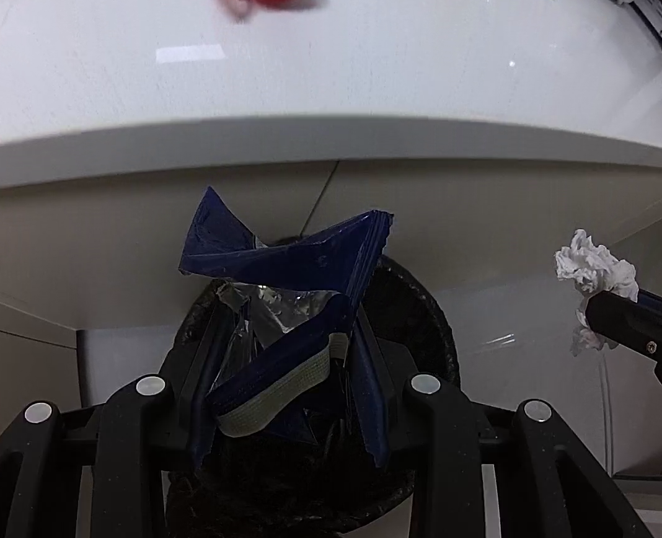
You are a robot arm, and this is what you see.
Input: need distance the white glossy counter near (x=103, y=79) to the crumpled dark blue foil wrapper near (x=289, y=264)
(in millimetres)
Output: 121 mm
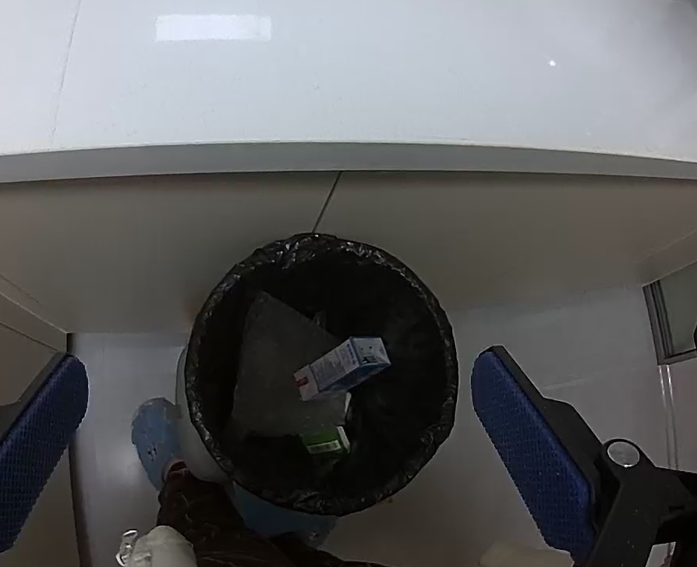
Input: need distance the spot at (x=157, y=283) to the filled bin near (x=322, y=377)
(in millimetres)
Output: 246 mm
